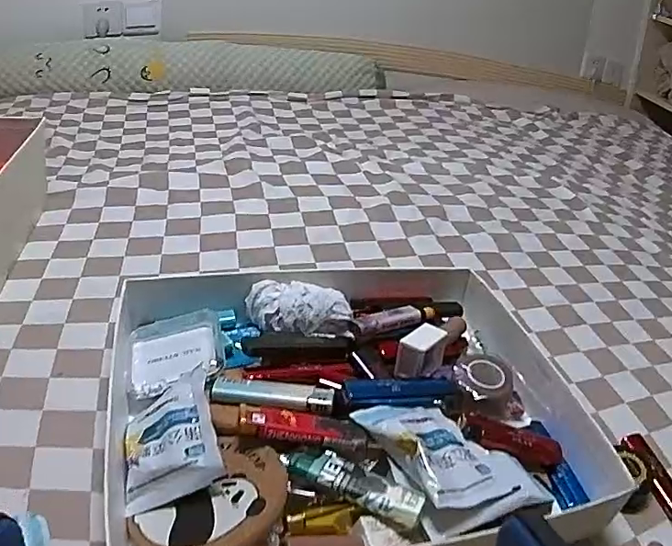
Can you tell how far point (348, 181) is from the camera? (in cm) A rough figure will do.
I'd estimate 78 centimetres.

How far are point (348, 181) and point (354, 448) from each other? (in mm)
Around 508 millimetres.

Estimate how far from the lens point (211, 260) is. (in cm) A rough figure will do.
Roughly 57 centimetres.

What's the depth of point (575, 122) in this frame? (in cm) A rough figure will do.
131 centimetres.

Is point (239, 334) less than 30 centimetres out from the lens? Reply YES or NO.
NO

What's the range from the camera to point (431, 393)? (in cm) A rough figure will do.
37 centimetres, roughly.

